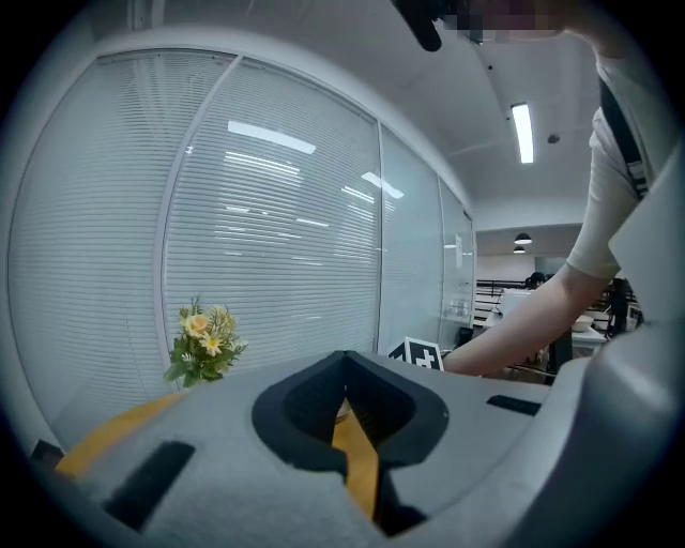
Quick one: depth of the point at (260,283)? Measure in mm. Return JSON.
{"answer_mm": 626}

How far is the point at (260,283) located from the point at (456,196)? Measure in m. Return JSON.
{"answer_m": 2.874}

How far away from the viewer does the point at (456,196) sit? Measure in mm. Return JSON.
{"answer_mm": 2085}

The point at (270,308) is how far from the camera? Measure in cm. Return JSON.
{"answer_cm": 65.0}

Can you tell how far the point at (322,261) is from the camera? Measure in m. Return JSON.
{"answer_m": 0.794}

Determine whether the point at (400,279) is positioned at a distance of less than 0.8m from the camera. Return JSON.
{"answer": false}

